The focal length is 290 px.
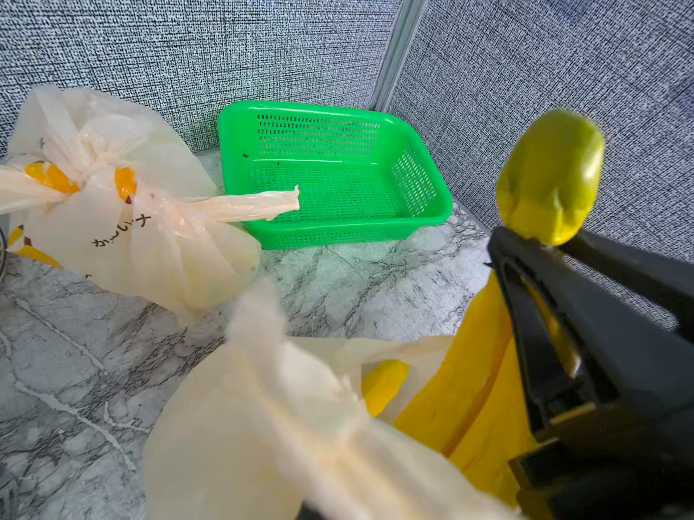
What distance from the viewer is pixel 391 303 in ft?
1.589

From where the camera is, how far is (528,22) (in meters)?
0.519

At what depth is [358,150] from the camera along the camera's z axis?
612mm

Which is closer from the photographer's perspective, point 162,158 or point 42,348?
point 162,158

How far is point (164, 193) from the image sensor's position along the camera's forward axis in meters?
0.235

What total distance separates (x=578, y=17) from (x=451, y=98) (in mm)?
228

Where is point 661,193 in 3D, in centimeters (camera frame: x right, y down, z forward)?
(51.0, -10.1, 48.8)

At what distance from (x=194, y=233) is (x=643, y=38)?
2.149ft

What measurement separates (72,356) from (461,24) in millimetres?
809

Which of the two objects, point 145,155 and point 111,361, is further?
point 111,361

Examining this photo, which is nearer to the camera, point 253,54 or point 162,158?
point 162,158

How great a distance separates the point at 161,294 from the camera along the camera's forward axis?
0.269 m

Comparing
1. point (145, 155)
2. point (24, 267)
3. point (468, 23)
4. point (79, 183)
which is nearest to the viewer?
point (79, 183)

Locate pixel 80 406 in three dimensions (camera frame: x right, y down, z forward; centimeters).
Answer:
(-28.5, 14.6, 29.7)

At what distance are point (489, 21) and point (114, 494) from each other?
850 mm

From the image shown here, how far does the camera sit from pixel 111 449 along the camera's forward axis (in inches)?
11.36

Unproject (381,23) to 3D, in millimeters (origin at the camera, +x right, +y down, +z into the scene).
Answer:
(72, -476, 636)

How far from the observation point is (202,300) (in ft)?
0.959

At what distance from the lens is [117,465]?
0.284 m

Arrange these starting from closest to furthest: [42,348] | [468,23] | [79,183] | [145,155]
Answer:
[79,183] < [145,155] < [42,348] < [468,23]

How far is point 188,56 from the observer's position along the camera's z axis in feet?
1.470

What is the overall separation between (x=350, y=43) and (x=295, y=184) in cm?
32.2

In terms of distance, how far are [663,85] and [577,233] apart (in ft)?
1.845
